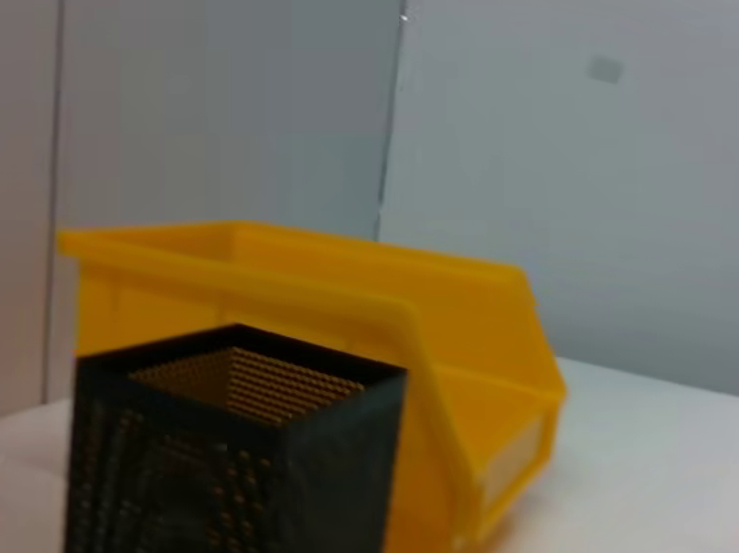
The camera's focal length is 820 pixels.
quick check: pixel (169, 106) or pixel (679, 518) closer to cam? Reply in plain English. Pixel (679, 518) is in front.
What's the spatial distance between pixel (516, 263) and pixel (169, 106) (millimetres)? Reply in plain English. About 397mm, straight-line.
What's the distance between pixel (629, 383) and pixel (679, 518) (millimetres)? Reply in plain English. Best guess: 252mm.
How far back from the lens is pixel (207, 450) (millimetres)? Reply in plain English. Pixel (207, 450) sits about 211mm away.
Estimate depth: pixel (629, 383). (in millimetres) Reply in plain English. About 671mm.
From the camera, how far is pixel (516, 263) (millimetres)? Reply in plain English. Approximately 812mm.
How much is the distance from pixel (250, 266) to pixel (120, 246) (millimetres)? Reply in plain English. Approximately 129mm.
